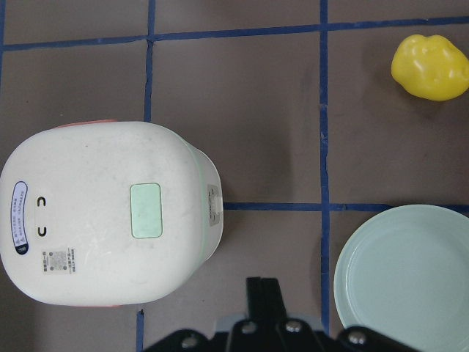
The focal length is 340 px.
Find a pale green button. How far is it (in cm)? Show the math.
Location: (145, 194)
Edges: (145, 183), (147, 237)
Size in the image = sqrt((147 - 145)**2 + (237 - 183)**2) = 54 px
Actual size ~ 4.5 cm
Depth = focal length * actual size / size in the image = 340 * 4.5 / 54 = 28.3 cm
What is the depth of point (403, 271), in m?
0.42
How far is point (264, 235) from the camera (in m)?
0.45
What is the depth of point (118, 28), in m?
0.50
